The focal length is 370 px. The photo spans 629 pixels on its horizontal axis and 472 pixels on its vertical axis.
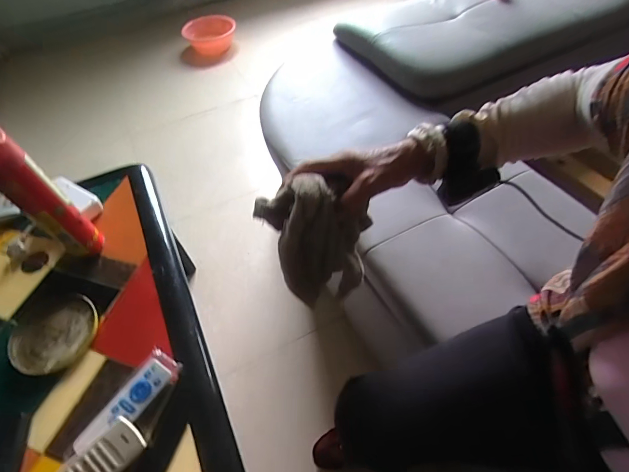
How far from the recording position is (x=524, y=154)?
44.2 cm

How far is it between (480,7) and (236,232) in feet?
3.432

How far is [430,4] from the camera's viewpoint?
4.034 feet

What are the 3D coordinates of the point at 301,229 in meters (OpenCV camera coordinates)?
(-0.015, -0.007, 0.422)

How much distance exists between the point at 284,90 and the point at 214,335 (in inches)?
28.16

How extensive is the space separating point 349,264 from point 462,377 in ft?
0.694

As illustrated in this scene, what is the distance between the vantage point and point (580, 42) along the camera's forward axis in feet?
3.947

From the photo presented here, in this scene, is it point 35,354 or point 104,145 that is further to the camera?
point 104,145

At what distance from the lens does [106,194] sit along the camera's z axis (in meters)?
0.859

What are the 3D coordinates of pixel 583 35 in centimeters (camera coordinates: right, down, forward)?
(87.5, -64.9, 118.9)

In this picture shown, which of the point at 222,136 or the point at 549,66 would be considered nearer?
the point at 549,66

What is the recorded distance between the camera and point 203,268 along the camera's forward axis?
1.211 m

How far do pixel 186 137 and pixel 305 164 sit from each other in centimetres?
153.7

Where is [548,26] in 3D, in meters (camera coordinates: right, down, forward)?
(0.715, -0.640, 1.120)

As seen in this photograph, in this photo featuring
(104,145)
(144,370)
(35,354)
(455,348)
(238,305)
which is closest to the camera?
(455,348)

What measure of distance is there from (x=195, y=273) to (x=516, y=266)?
0.931 meters

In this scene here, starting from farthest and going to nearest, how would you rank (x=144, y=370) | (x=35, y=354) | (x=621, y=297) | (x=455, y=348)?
1. (x=35, y=354)
2. (x=144, y=370)
3. (x=455, y=348)
4. (x=621, y=297)

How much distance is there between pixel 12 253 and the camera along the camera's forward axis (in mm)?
726

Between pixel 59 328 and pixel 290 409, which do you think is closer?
pixel 59 328

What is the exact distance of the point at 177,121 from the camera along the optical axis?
1.750 m

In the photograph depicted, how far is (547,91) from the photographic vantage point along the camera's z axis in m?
0.423

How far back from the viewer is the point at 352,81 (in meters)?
0.971

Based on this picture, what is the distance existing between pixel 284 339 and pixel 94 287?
52.0 centimetres
